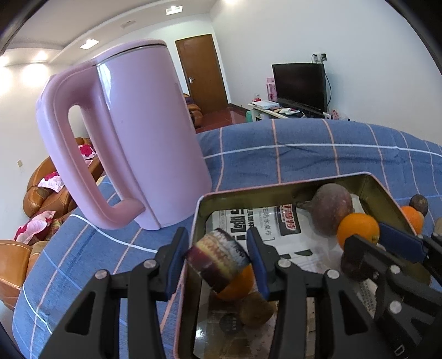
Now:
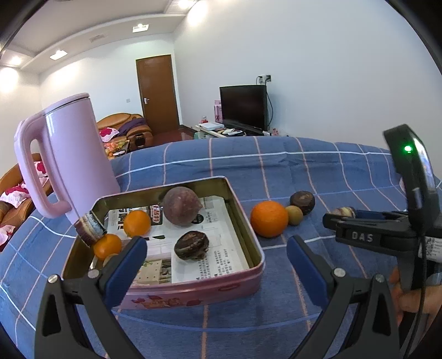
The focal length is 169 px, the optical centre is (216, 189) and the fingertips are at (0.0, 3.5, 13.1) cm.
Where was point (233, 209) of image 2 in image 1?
[372, 211]
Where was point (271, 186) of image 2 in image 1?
[391, 184]
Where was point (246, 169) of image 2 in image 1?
[369, 162]
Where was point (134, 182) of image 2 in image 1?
[232, 167]
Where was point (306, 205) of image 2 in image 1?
[425, 210]
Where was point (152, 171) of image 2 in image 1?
[258, 154]
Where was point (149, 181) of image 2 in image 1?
[254, 168]
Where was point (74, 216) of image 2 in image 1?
[148, 220]
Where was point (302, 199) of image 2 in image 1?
[421, 203]
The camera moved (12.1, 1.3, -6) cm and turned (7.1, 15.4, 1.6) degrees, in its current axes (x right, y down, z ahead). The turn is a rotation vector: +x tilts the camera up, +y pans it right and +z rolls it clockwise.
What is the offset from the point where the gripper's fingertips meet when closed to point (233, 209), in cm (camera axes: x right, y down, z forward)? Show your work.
Match in image 1: (372, 211)
Lens distortion: too large to triangulate
Estimated depth ≈ 22.6 cm
Right of the camera = (x - centre x) · depth / focal length = (233 - 216) · 22.6 / 169 = 2.3 cm
Down from the camera = (y - centre y) · depth / focal length = (209 - 189) · 22.6 / 169 = 2.7 cm
Offset = (right, down, depth) - fingertips = (2.3, 2.7, 22.6) - (0.0, 3.5, 13.1) = (2.3, -0.8, 9.5) cm
Between the fingers? no
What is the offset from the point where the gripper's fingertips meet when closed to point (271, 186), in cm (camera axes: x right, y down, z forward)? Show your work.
Match in image 1: (391, 184)
Lens distortion: too large to triangulate
Estimated depth ≈ 27.4 cm
Right of the camera ≈ 9.4 cm
Down from the camera ≈ -0.5 cm
Offset = (right, down, depth) - fingertips = (9.4, -0.5, 27.4) - (0.0, 3.5, 13.1) = (9.4, -4.0, 14.3) cm
Between the fingers? no
